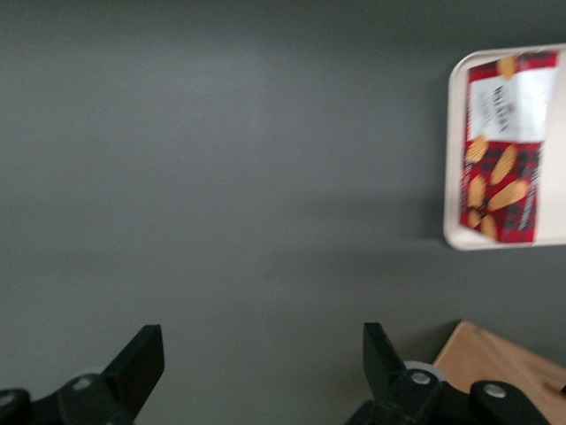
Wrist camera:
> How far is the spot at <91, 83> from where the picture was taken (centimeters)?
The depth is 46.3 cm.
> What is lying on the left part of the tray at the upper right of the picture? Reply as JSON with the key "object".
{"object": "red plaid snack package with a white label"}
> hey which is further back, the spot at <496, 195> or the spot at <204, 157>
That's the spot at <204, 157>.
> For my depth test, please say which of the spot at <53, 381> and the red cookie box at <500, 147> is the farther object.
It's the spot at <53, 381>.
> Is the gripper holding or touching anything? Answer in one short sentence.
No, the gripper is open with nothing between its fingers.
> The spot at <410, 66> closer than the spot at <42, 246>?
Yes.
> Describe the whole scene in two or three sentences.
A plain dark grey surface fills most of the view, with a white tray at the upper right holding a red plaid package that has a white label and pictures of oval biscuits. A brown, wood-like object is partly visible at the lower right. Two black gripper fingers reach in from the bottom edge.
